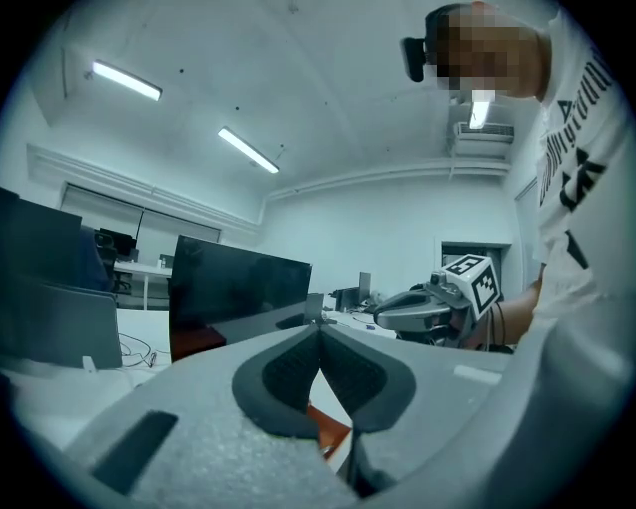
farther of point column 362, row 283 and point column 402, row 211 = point column 402, row 211
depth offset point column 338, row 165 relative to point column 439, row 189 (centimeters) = 98
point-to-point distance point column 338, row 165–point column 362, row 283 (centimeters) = 257
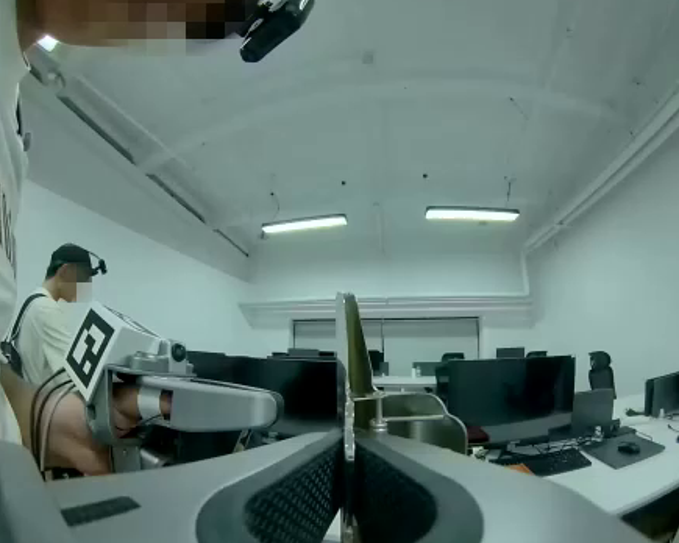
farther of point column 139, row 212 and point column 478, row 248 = point column 478, row 248
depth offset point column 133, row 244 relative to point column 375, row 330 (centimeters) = -171
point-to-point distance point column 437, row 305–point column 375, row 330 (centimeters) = 120
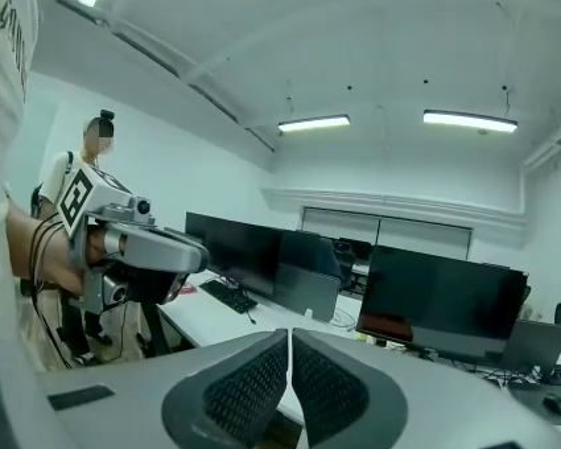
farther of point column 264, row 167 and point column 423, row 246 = point column 264, row 167
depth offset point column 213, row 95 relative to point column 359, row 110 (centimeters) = 55
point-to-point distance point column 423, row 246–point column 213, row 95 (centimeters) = 490
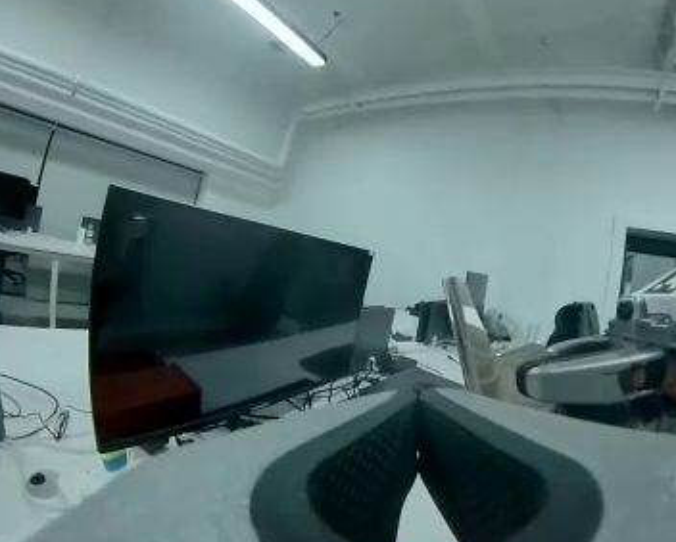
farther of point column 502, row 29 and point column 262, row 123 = point column 262, row 123
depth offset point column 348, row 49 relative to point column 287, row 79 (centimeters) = -85
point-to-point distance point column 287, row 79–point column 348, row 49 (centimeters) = 118
